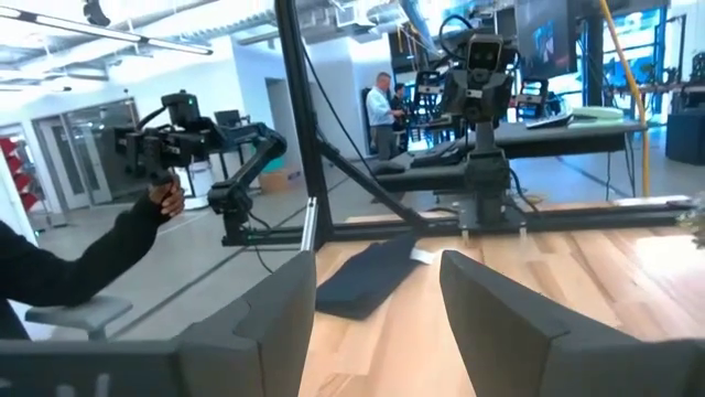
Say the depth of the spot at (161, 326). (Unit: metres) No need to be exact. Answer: 2.35
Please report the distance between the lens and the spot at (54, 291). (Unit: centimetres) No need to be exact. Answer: 75
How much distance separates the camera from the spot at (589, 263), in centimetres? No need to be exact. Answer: 55
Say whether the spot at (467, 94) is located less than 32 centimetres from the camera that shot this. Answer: No.
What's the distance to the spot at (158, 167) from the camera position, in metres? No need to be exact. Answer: 0.75
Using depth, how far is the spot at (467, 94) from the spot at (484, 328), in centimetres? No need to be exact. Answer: 51
